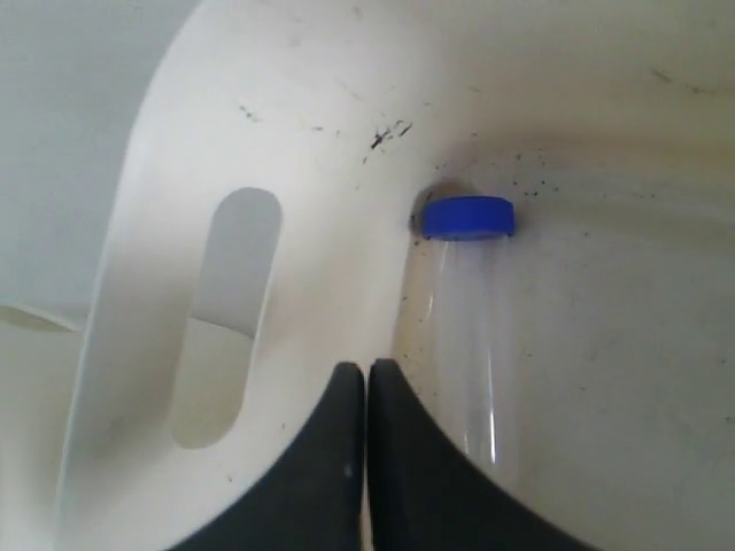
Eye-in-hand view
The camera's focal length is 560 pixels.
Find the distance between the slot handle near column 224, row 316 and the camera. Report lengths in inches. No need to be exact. ~12 in
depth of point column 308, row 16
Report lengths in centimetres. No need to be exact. ~13 cm
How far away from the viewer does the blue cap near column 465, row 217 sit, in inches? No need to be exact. ~8 in
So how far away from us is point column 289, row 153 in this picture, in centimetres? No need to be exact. ~16 cm
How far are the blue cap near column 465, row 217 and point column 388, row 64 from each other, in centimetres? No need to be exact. ~8 cm
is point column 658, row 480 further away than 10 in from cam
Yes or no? no
